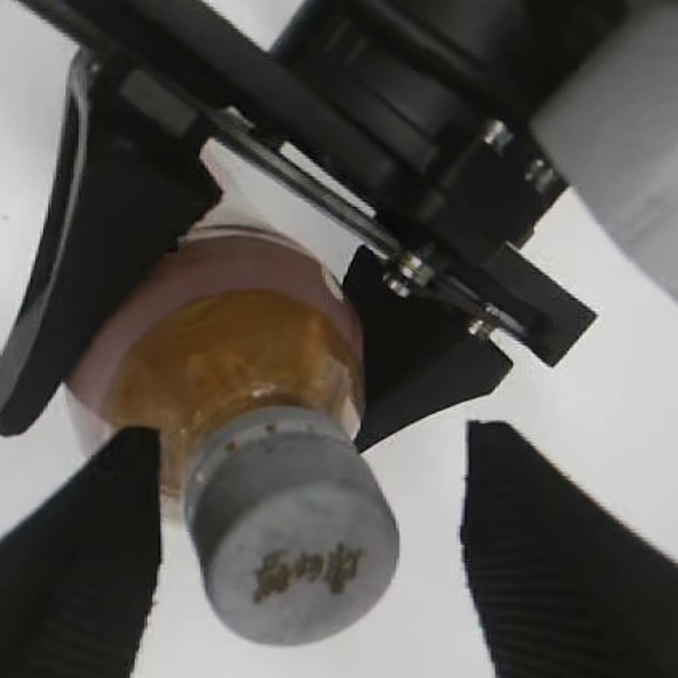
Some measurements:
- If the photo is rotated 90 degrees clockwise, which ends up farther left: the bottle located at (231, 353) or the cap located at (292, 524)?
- The cap
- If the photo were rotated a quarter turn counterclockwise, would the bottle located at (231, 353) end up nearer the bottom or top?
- Bottom
